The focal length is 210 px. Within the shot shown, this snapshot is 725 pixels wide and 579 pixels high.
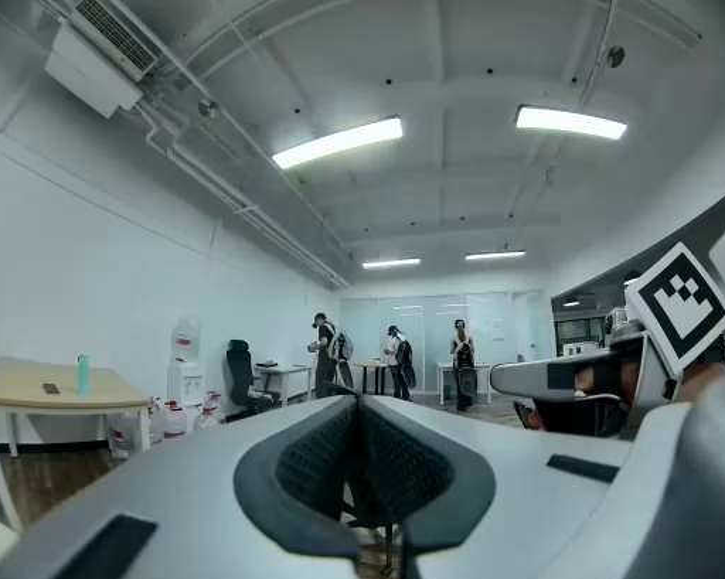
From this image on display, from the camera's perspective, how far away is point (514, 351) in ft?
15.766

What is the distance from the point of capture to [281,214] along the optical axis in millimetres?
4085

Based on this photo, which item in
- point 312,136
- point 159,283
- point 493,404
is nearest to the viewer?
point 159,283

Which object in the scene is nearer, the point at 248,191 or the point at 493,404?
the point at 248,191

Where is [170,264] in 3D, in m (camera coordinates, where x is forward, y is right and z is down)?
(2.235, -2.478, -0.325)

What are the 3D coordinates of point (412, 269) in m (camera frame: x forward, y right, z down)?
(6.290, 1.487, -0.588)

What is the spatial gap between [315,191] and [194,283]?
2.888 meters

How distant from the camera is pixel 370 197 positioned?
14.481ft

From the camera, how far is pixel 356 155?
3.327m

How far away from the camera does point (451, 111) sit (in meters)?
2.463

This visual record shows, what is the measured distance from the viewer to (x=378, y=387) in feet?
17.429

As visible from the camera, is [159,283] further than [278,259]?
No

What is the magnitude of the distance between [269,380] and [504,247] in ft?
22.342

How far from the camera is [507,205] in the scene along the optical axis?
4417 mm

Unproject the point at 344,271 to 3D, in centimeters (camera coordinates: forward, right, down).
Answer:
(685.2, -56.4, -59.1)

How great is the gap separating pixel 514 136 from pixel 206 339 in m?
5.767

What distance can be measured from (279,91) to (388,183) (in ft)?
8.231

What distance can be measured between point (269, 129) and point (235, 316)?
3.001 meters

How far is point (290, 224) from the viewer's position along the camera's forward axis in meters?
4.411

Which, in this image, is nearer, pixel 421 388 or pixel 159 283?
pixel 159 283

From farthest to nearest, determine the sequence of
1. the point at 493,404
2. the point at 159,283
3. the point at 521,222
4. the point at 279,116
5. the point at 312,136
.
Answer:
the point at 521,222 > the point at 493,404 > the point at 312,136 > the point at 279,116 > the point at 159,283

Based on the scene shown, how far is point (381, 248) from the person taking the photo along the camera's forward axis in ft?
20.832

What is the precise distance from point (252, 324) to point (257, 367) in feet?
2.492
